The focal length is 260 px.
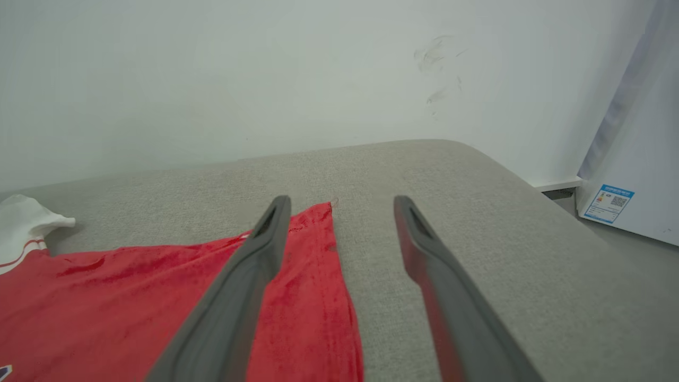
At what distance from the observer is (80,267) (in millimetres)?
213

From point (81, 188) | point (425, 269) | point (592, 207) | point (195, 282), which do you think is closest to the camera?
point (425, 269)

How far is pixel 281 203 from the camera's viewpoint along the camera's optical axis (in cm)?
9.9

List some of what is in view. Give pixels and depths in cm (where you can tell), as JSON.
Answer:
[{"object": "white cabinet-like box", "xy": [637, 132]}, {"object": "small blue label", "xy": [608, 202], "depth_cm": 67.0}, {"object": "white wall", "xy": [211, 79], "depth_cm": 50.9}]

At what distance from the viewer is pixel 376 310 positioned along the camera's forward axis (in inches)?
7.30

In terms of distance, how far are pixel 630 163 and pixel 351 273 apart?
0.84 metres

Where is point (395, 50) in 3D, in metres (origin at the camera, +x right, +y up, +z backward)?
(0.116, 0.282, -0.528)

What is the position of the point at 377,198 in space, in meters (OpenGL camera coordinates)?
(0.045, -0.011, -0.297)

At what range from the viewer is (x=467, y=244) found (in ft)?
0.77

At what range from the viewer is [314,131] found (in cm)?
59.6

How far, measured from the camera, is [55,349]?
16.2 centimetres

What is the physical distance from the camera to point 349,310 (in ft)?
0.59

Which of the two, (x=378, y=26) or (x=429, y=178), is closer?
(x=429, y=178)

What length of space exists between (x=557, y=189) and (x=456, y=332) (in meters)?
1.00

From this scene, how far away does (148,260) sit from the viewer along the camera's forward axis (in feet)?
0.69

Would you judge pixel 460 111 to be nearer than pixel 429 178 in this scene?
No

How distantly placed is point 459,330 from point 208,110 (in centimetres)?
59.7

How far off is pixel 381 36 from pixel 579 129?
0.62 metres
